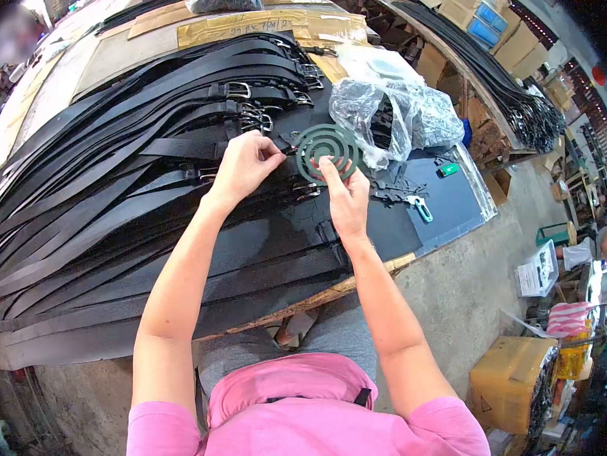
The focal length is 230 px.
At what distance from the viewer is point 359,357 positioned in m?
0.421

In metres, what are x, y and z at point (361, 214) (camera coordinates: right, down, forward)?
(0.077, -0.019, 0.302)

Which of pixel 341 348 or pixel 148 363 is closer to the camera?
pixel 148 363

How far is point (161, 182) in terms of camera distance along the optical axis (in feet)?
1.217

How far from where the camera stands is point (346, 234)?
0.312 metres

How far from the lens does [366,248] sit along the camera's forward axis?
12.25 inches

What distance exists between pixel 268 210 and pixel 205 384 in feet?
1.224

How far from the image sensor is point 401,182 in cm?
46.5

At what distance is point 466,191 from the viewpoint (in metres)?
0.503

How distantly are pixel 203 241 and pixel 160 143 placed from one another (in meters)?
0.249

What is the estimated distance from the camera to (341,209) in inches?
11.82

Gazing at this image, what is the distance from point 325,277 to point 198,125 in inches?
13.90

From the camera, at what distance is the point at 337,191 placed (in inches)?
11.65

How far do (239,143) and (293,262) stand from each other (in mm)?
206

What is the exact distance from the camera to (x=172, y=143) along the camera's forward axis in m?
0.358

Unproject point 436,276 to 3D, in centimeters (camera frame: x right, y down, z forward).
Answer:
(85.1, 29.3, 128.6)

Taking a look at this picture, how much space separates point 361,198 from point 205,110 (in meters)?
0.317

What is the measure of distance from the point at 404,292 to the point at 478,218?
32.44 inches

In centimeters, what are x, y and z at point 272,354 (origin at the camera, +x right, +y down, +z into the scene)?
(-5.9, 25.1, 41.5)
